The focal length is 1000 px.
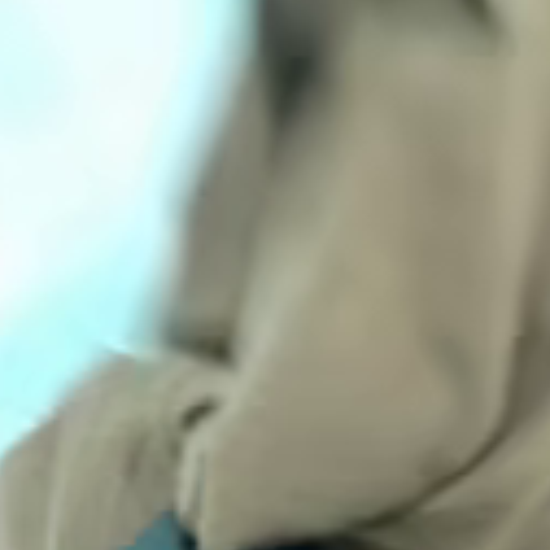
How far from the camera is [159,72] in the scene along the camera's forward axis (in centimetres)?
27.0

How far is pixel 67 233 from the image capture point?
288 millimetres

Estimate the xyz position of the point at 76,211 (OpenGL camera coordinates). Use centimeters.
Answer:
(-5.7, 1.8, -28.6)

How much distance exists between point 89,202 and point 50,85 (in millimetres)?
34

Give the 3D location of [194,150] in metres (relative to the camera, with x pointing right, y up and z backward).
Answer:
(-0.022, 0.034, -0.276)

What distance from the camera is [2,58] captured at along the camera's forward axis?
27.8 cm

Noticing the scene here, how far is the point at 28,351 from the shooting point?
29.9 centimetres

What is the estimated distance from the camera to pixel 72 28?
27.1 cm

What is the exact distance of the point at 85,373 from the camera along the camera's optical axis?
296 millimetres

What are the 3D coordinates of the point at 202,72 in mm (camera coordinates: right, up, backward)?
(-19, 54, -269)

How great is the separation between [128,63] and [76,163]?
33 mm

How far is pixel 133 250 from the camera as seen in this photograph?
0.29 m

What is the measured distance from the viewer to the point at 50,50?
274 millimetres

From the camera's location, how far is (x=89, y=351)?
0.29m
